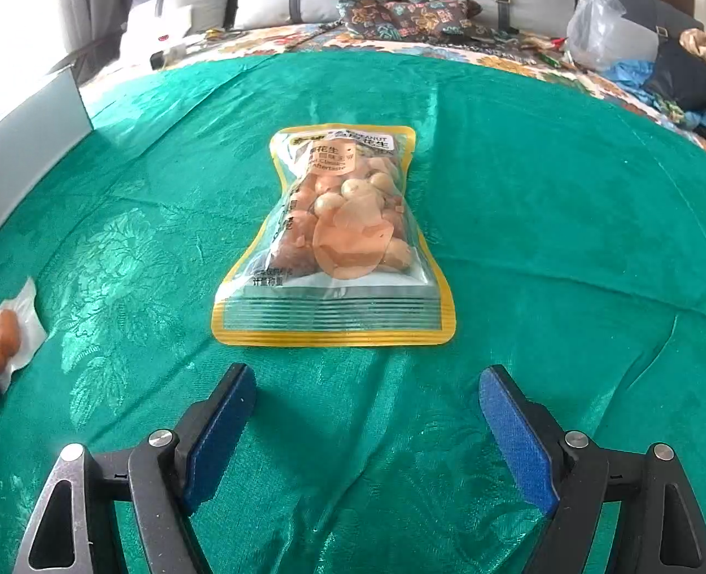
Q1. What margin of depth does the spot at 424,387 have over the spot at 524,472 in centimetres?
A1. 5 centimeters.

Q2. How far do you reckon the spot at 515,511 is from the spot at 268,408 in centimetres?
A2. 10 centimeters.

Q3. Which is closer to the camera if you compare the spot at 268,408 and the spot at 519,245?
A3. The spot at 268,408.

Q4. Where along the depth axis is the spot at 515,511, counting from the camera in centimetres?
A4. 9 centimeters.

Q5. Depth check: which is nearer the camera, the spot at 292,216 or the spot at 584,125?
A5. The spot at 292,216.

